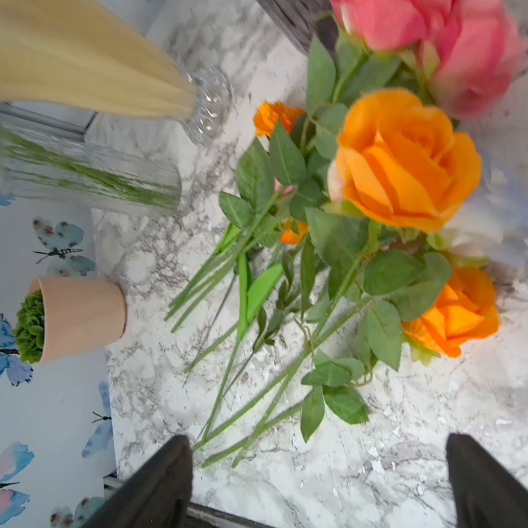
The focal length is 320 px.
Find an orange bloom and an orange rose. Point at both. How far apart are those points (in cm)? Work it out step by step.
Orange bloom: at (291, 237), depth ≈ 30.0 cm
Orange rose: at (463, 317), depth ≈ 18.9 cm
Difference across the image ≈ 12.1 cm
Depth difference = 30.0 - 18.9 = 11.1 cm
Straight-line distance = sqrt(difference across the image^2 + depth difference^2) = sqrt(12.1^2 + 11.1^2) = 16.4 cm
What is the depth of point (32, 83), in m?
0.27
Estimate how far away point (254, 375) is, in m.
0.37
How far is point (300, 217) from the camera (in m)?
0.26
